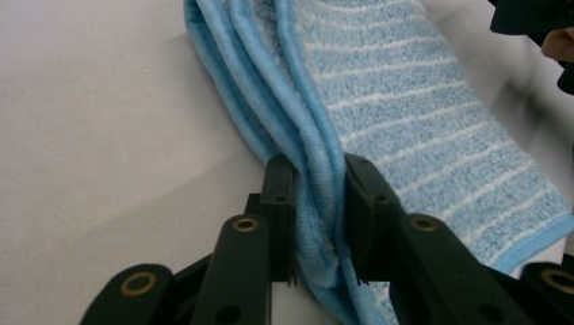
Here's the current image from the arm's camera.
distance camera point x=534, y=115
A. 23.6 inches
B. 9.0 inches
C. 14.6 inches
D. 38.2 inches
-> B
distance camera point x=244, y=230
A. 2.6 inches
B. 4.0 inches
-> A
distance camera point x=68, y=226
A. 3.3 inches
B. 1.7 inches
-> A
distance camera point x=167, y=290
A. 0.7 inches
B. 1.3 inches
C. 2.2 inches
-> C
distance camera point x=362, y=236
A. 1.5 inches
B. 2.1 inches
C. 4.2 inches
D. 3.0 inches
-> D
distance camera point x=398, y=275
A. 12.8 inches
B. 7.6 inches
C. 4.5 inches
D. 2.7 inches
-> D
